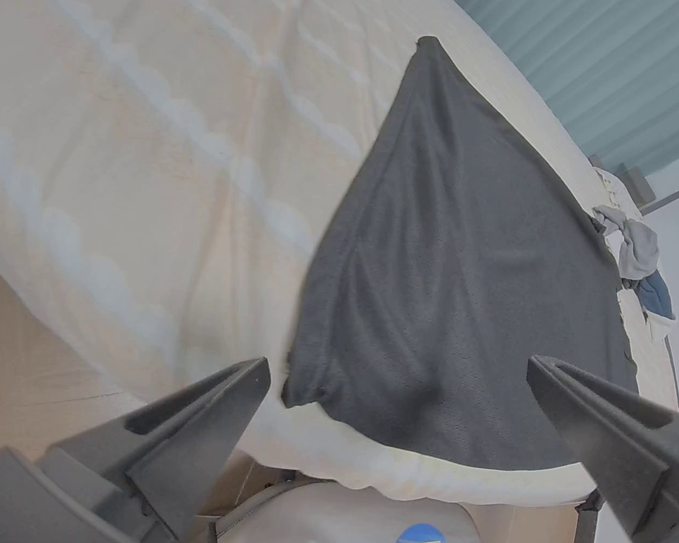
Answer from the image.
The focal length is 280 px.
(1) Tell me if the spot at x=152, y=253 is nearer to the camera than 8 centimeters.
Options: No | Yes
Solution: No
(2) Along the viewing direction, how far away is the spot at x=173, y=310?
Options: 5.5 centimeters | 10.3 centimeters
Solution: 10.3 centimeters
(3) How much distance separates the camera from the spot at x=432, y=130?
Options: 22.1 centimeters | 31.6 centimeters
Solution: 22.1 centimeters
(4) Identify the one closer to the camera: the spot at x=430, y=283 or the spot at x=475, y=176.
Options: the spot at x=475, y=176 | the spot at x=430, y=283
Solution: the spot at x=430, y=283
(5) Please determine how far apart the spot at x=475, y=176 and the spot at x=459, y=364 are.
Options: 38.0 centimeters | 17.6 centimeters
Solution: 17.6 centimeters
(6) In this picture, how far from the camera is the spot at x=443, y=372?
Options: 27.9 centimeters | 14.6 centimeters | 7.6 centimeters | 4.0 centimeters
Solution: 14.6 centimeters
